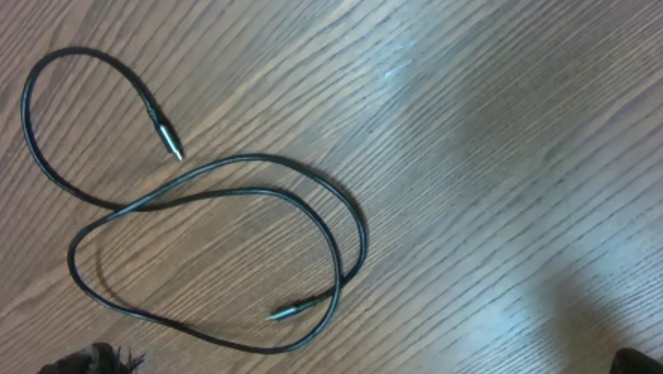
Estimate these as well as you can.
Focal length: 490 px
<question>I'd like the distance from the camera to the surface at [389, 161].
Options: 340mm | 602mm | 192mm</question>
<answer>340mm</answer>
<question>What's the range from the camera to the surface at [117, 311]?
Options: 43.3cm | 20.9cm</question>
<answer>43.3cm</answer>
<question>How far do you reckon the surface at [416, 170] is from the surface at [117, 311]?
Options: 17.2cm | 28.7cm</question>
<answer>28.7cm</answer>
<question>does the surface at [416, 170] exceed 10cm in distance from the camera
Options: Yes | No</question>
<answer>Yes</answer>
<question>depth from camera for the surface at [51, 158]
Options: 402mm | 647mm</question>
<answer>402mm</answer>
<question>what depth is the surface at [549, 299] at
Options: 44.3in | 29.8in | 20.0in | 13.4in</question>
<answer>13.4in</answer>
